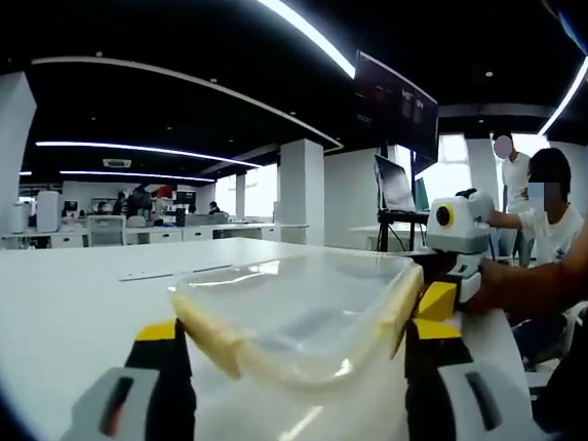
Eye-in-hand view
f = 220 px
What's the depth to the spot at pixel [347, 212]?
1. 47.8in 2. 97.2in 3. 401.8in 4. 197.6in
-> 4
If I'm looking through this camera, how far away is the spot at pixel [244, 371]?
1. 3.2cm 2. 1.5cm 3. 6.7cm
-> 3
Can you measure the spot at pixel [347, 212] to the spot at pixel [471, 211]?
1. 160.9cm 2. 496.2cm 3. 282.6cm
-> 2
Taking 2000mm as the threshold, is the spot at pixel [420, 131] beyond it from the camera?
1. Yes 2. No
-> 2
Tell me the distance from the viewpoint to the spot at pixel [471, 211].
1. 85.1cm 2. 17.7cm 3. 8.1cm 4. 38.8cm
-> 2
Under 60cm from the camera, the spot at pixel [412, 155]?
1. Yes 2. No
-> 2
